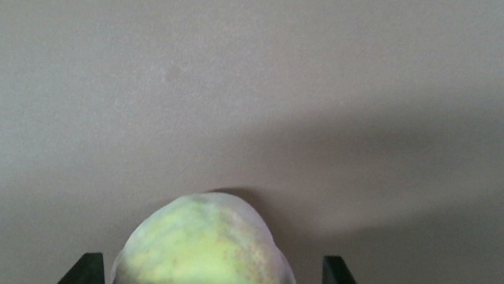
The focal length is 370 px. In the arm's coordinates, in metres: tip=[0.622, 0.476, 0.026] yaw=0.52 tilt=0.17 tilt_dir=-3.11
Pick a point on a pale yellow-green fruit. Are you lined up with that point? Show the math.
Pale yellow-green fruit: pixel (205, 282)
Where the gripper would land: (216, 264)
Error right in the image ≈ 0.003 m
Error up in the image ≈ 0.006 m, after correcting for the viewing angle (in raw pixels, the point is below the landing spot)
Image right, in the arm's axes = (cos(yaw), sin(yaw)) = (cos(0.52), sin(0.52)) = (0.868, 0.497)
Image up, in the arm's axes = (-sin(yaw), cos(yaw)) = (-0.497, 0.868)
Move = error right * image right + error up * image up = 0.003 * (0.868, 0.497) + 0.006 * (-0.497, 0.868) = (0.000, 0.007) m
Goal = tip + move = (0.622, 0.476) + (0.000, 0.007) = (0.622, 0.483) m
Length of the move = sqrt(0.000^2 + 0.007^2) = 0.007 m
Lined up (within 0.02 m)? 0.007 < 0.02, so yes
